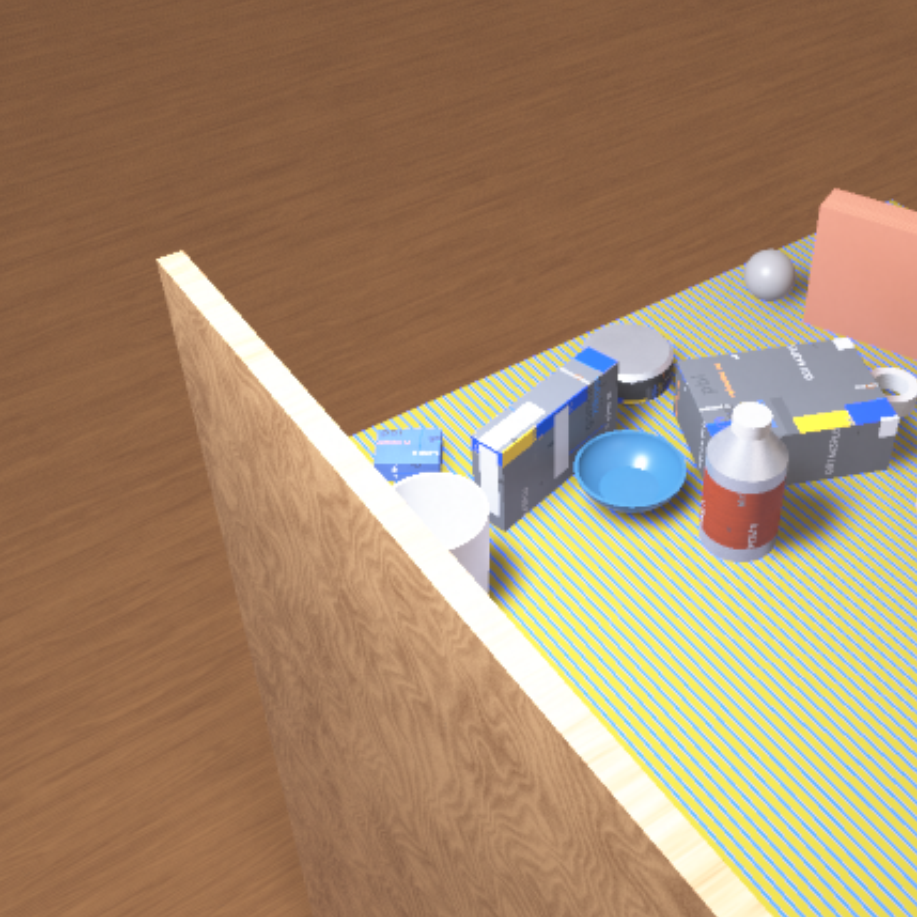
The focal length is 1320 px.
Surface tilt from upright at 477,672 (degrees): 0
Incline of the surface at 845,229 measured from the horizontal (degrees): 90
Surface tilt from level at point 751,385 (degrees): 0
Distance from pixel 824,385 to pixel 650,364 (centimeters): 15.9
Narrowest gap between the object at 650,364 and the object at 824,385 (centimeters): 2.1
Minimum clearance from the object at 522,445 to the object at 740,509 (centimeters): 11.5
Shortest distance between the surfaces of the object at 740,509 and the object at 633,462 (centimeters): 2.1
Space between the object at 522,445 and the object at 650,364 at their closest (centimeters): 3.3
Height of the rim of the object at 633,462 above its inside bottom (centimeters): 2.3
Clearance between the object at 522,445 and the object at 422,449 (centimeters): 5.0
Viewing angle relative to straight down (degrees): 47
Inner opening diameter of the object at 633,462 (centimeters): 8.7
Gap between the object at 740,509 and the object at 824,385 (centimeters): 1.3
